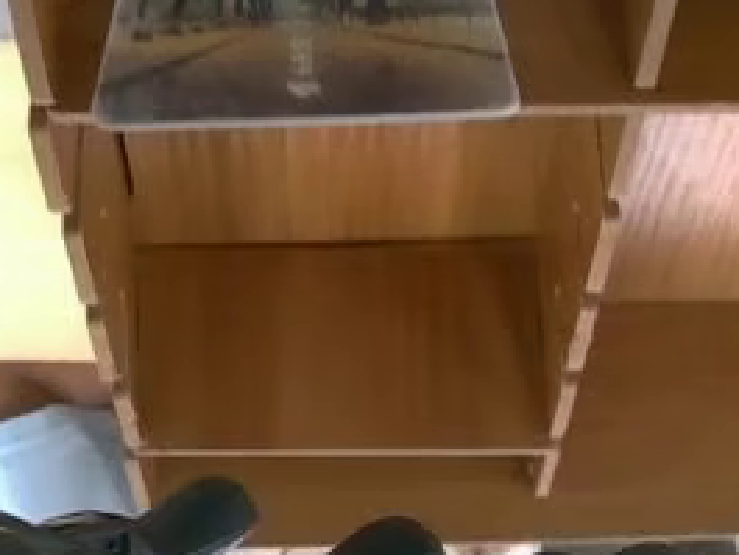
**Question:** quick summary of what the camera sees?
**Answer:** A brown wooden shelf unit with an empty compartment in the middle, a flat picture-printed piece overhanging the shelf above it, and dark gripper tips at the bottom edge.

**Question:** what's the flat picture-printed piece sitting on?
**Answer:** It's sitting on the upper wooden shelf, sticking out over the front edge.

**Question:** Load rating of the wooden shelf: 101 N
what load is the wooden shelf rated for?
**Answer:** The wooden shelf is rated for 101 N.

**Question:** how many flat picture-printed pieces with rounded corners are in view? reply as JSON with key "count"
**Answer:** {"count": 1}

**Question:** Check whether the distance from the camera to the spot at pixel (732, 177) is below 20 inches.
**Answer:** yes

